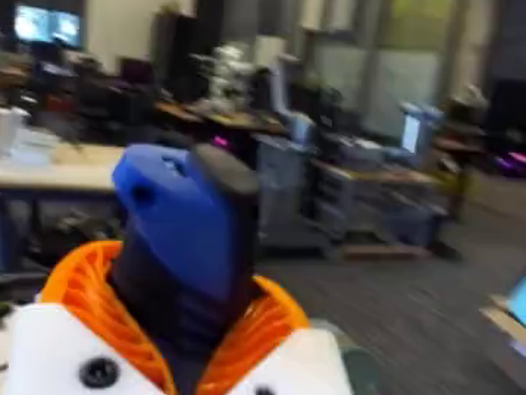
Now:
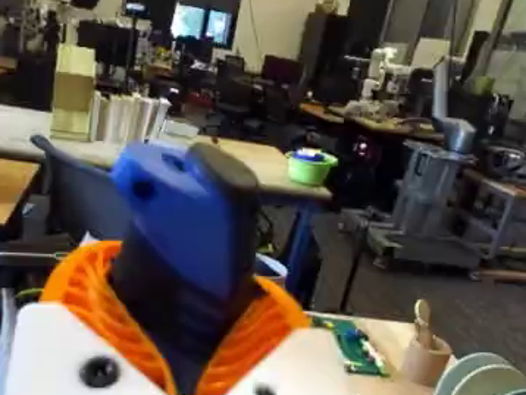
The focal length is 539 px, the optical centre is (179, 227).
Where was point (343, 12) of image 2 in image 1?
[189, 13]
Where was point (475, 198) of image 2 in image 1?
[319, 184]
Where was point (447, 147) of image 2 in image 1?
[293, 139]
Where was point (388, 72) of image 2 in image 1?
[235, 71]
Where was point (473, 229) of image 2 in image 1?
[323, 212]
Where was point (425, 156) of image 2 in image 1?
[275, 149]
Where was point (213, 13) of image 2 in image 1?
[61, 15]
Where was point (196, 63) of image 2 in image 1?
[49, 67]
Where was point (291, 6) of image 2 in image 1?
[137, 7]
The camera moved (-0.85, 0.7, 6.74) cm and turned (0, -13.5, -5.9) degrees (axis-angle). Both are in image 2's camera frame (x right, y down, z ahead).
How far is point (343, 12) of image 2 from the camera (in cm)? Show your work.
Match in image 1: (189, 13)
Lens distortion: small
Corrected for the turn = (189, 13) rotated by (0, 13.5, 5.9) degrees = (342, 14)
Parallax in y = 14 - 12 = 2 px, too small to triangulate
Estimated depth: about 577.7 cm
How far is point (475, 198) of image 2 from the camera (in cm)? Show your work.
Match in image 1: (319, 184)
Lens distortion: small
Corrected for the turn = (319, 184) rotated by (0, 13.5, 5.9) degrees = (470, 203)
Parallax in x = 470 - 475 = -5 px, too small to triangulate
Estimated depth: about 411.1 cm
